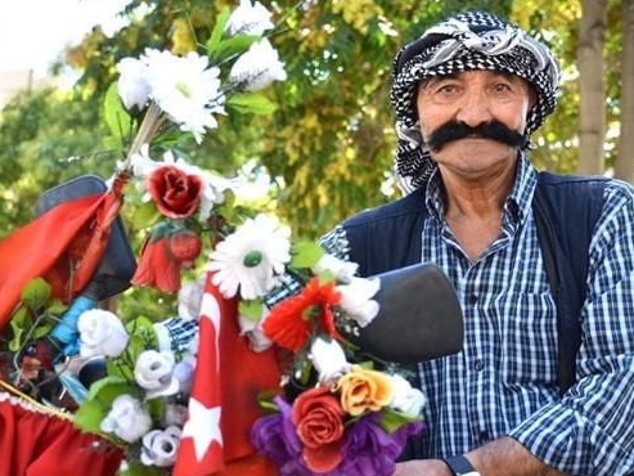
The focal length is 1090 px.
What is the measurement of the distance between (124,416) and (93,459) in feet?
0.50

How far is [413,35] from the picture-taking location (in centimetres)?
698

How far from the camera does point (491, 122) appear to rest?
256cm

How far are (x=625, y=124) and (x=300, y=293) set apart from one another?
7.91 metres

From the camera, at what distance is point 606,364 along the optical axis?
2.25 metres

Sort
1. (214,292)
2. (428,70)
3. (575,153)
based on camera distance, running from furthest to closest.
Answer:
(575,153), (428,70), (214,292)

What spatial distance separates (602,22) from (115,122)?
776cm

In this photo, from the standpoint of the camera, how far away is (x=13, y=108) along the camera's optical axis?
79.3 feet

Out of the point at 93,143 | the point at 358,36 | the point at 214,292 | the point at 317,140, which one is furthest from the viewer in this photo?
the point at 93,143

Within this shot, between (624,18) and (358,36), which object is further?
(624,18)

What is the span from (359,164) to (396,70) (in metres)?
6.92

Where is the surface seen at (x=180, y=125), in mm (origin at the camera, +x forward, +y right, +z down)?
(1875, -235, -194)

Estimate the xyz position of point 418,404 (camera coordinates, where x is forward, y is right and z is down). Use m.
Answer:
(1.73, 0.16, 0.27)

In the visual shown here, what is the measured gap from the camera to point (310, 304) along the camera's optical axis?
1724 millimetres

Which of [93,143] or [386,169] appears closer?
[386,169]

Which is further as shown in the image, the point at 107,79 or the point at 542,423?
the point at 107,79

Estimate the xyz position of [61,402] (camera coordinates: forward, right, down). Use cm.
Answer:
(187, -44, 28)

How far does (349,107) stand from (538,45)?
22.1ft

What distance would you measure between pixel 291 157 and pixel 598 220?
6.88 metres

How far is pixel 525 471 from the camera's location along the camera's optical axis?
2.14m

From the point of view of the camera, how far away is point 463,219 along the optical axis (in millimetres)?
2735

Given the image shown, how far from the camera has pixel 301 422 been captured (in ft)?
5.44

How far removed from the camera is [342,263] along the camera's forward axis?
1.83 metres
